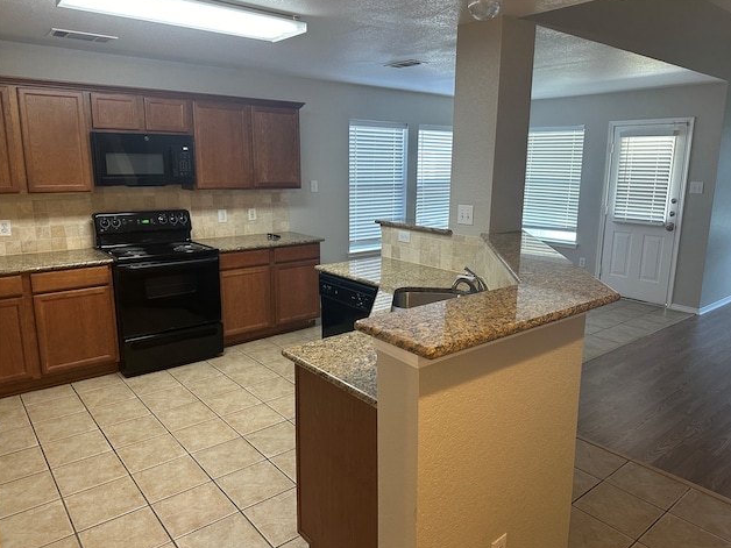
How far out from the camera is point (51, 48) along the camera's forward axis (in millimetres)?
3679

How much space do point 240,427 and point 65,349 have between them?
58.6 inches

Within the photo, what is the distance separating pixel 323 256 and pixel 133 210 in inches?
79.1

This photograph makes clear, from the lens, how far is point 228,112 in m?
4.28

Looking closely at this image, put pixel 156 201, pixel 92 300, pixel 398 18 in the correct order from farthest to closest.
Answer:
pixel 156 201 > pixel 92 300 > pixel 398 18

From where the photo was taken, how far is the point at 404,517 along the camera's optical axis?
129 centimetres

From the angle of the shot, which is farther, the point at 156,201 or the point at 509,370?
the point at 156,201

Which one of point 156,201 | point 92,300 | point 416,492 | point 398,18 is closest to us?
point 416,492

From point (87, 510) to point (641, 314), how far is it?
17.4ft

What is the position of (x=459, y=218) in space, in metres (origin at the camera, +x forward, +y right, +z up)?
(3.05, 0.57, 0.34)

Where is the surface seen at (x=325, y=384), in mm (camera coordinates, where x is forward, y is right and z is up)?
(1736, -139, -382)

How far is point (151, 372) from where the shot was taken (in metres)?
3.87

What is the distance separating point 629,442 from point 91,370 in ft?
12.1

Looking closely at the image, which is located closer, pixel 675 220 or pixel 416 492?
pixel 416 492

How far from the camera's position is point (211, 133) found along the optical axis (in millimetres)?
4218

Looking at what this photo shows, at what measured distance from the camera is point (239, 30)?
2.90m

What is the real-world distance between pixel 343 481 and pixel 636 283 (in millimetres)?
5360

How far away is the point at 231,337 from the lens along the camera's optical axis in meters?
4.41

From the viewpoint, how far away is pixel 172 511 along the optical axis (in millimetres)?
2334

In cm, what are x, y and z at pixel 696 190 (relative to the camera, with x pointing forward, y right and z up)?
(525, 347, 88)

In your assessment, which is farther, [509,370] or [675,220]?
[675,220]

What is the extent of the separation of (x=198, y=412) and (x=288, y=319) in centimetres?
156

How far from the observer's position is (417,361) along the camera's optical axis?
45.5 inches
